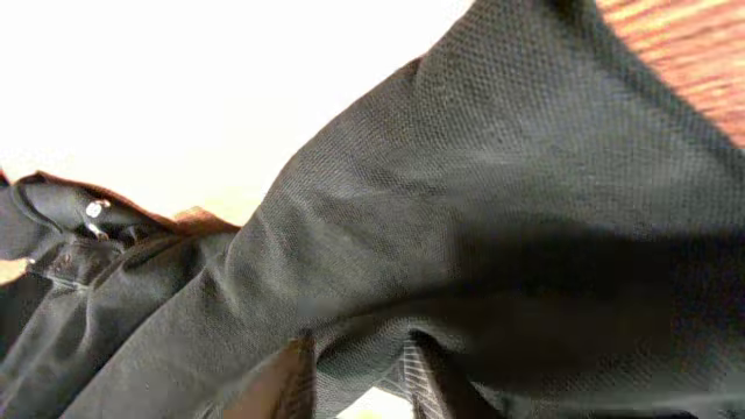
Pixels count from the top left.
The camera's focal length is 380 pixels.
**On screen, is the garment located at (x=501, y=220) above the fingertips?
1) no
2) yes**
2

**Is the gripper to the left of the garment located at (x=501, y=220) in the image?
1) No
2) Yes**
2

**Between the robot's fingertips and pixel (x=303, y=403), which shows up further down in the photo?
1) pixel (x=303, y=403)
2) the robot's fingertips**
1

